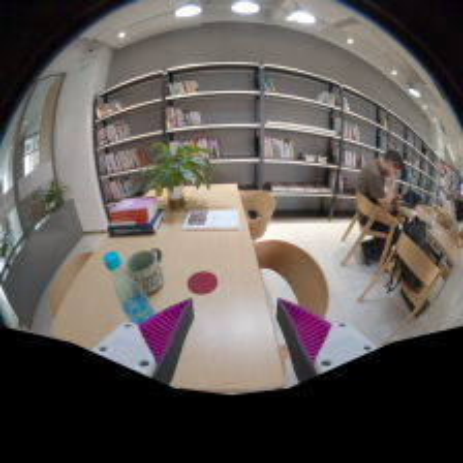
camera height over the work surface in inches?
Around 15.1 inches.
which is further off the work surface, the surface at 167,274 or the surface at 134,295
The surface at 134,295.
